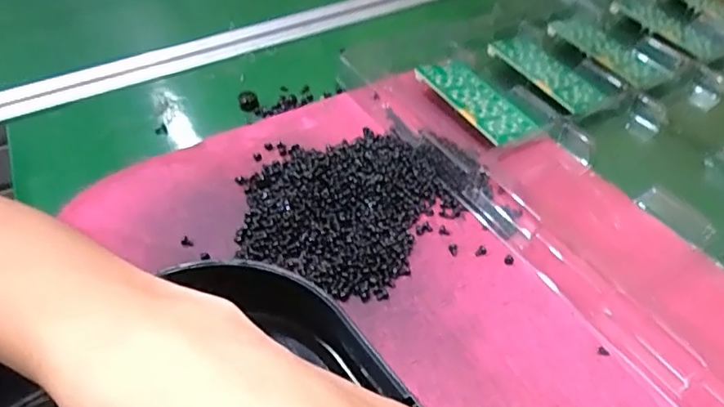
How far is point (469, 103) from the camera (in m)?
0.392
